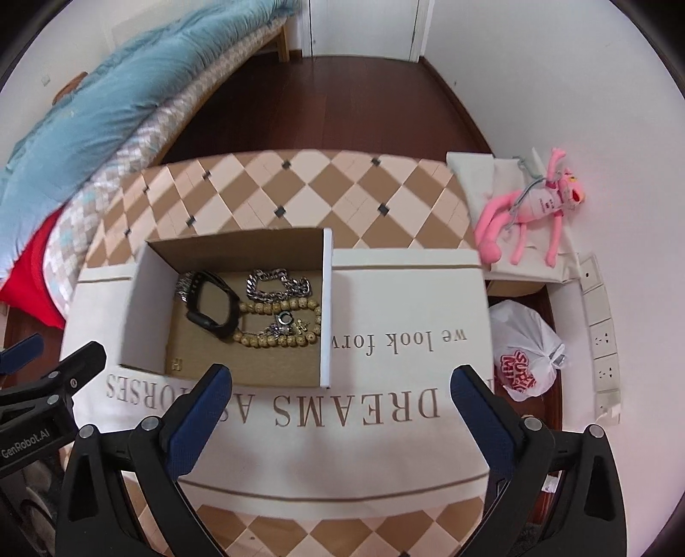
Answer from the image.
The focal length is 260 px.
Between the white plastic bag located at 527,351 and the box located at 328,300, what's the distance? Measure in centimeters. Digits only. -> 57.8
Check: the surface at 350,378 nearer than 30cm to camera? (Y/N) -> Y
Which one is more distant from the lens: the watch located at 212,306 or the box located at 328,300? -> watch
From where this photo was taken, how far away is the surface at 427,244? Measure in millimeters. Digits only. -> 279
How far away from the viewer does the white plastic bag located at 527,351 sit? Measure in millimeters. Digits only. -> 505
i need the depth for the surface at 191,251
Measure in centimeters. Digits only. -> 22.0
